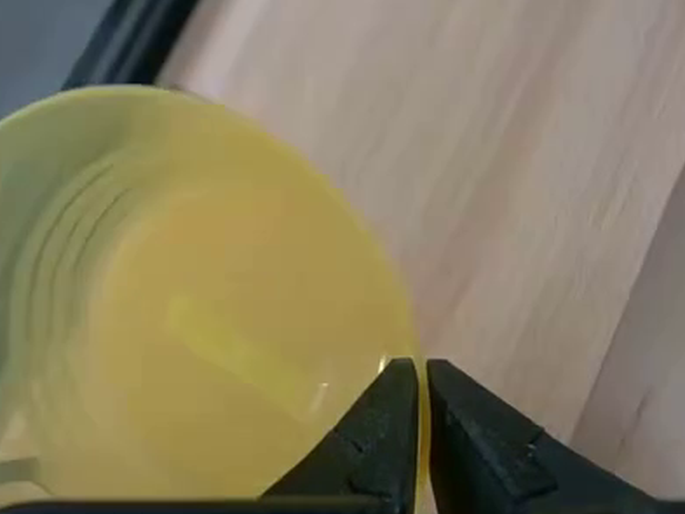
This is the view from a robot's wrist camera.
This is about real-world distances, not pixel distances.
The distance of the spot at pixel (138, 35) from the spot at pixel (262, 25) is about 0.103 meters.
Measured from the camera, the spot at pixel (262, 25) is 0.273 meters away.
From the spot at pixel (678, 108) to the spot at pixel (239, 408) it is 0.186 meters.
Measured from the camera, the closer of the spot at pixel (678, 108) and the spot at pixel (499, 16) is the spot at pixel (678, 108).
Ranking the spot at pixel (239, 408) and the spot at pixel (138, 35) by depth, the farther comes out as the spot at pixel (138, 35).
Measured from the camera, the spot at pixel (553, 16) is 0.227 meters away.
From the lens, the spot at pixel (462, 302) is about 0.211 meters away.
